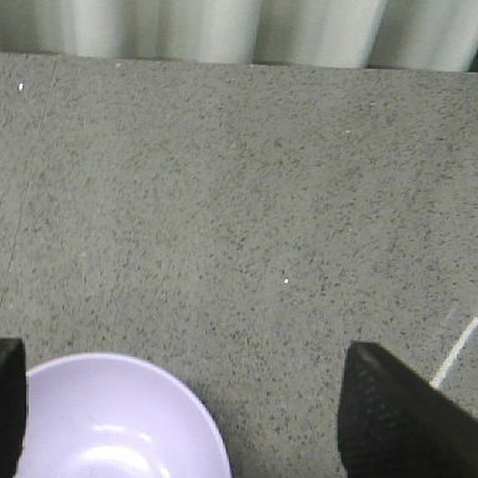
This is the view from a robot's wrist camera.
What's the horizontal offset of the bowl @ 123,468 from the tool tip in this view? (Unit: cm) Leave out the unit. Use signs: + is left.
+3.4
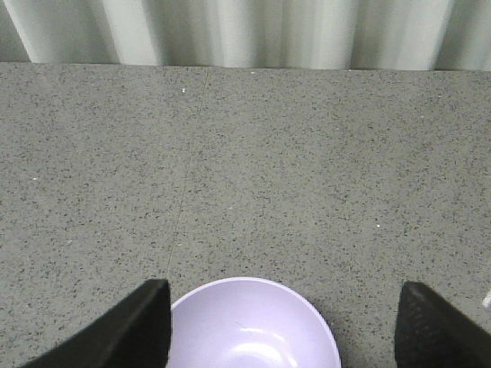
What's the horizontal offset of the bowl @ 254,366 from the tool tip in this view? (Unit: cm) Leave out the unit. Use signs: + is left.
+2.3
